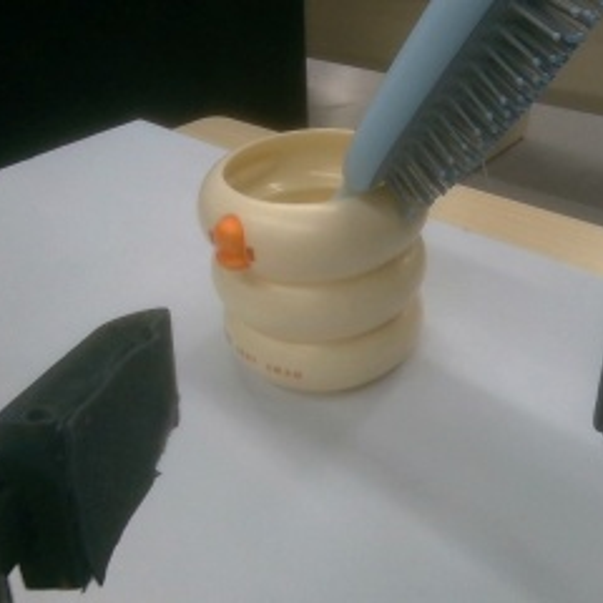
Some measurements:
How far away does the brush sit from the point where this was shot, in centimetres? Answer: 15.9
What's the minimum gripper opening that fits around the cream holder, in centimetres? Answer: 9.5
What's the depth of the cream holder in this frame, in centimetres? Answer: 21.7
